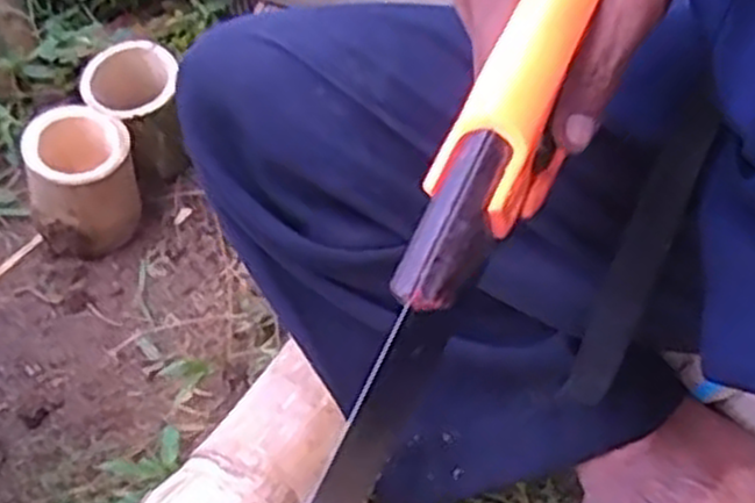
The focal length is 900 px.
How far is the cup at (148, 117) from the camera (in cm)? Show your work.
Edges: (146, 39), (147, 179)
Real span ≈ 12.3 cm
Span in pixels = √((147 - 146)² + (179 - 39)²) = 140 px
Depth = focal length · real span / span in pixels = 900 · 12.3 / 140 = 79.1 cm
